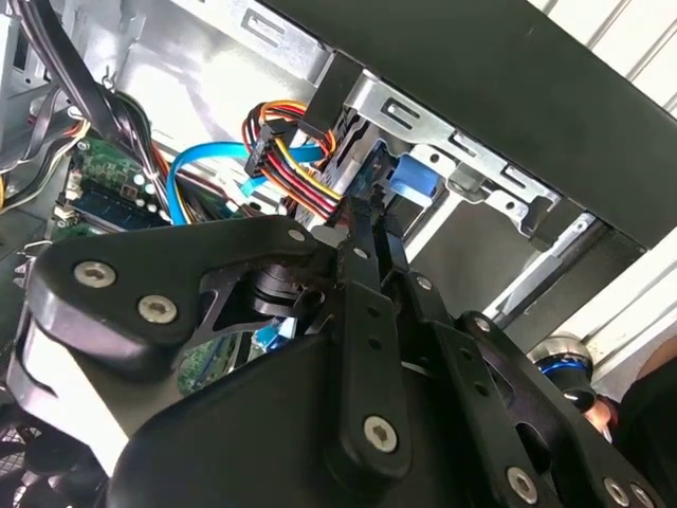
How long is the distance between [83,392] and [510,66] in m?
0.128

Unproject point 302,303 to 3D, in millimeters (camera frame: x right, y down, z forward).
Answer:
(-9, 13, 109)

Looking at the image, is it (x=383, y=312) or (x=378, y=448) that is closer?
(x=378, y=448)

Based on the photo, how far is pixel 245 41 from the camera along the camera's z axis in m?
0.119

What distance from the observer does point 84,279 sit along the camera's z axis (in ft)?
0.221

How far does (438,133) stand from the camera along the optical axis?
5.26 inches

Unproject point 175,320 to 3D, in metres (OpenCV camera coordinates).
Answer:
(-0.027, 0.011, 0.069)

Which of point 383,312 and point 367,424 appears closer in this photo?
point 367,424

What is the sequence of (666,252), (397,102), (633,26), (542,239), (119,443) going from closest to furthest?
(119,443) → (397,102) → (542,239) → (633,26) → (666,252)

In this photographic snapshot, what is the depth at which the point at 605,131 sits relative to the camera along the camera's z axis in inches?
5.05

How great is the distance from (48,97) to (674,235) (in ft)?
1.507

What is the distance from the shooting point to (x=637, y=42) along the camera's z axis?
278 millimetres

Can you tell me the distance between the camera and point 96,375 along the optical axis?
0.210 feet

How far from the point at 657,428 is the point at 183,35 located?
62.0 centimetres

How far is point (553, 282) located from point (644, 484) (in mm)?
87

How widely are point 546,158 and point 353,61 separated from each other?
0.223ft

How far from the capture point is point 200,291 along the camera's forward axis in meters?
0.084

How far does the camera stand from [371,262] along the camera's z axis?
120mm

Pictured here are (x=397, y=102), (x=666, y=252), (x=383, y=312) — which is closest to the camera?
(x=383, y=312)

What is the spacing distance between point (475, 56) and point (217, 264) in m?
0.091

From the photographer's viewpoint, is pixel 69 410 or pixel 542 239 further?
pixel 542 239

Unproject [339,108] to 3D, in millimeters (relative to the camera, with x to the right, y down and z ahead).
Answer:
(1, -45, 130)

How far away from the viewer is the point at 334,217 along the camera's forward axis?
14.9 cm
